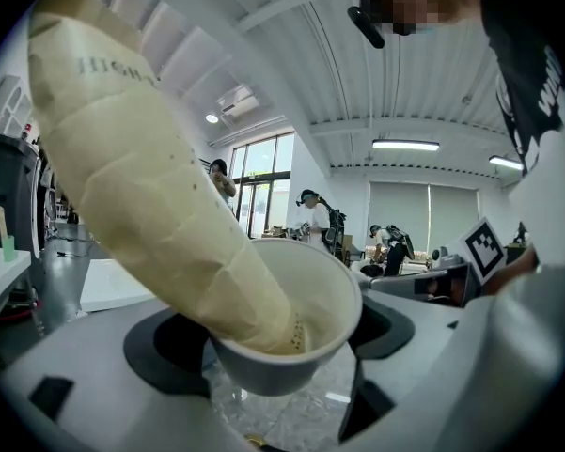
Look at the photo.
Along the optical axis, the spot at (235,153) is offset behind the spot at (359,254) by 2.9 m.
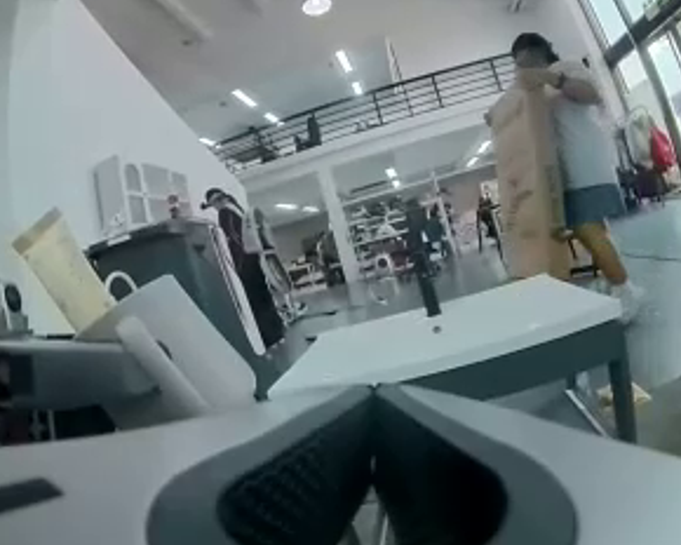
Along the optical axis, the spot at (224,5) is offset behind the spot at (292,311) by 1.2 m.
